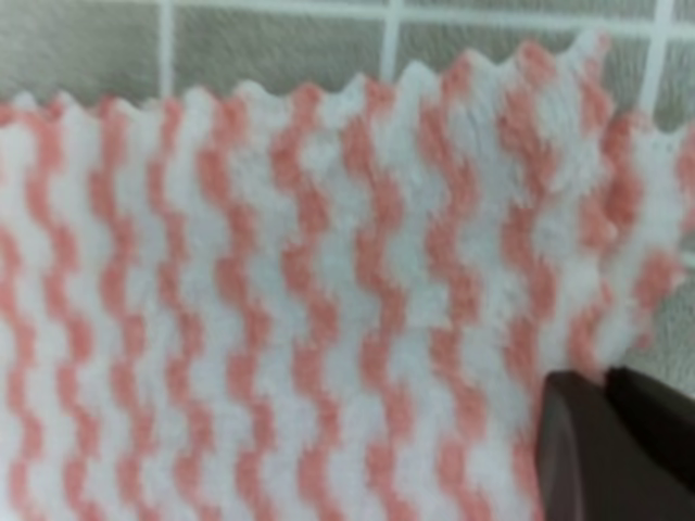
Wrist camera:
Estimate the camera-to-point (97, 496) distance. ~165 mm
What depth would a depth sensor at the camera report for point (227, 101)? ~142 mm
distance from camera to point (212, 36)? ~136 mm
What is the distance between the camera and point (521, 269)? ~134 mm
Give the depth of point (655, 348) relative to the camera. ~130 mm
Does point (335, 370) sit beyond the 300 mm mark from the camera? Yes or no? No
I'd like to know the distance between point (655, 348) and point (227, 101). ~101 mm
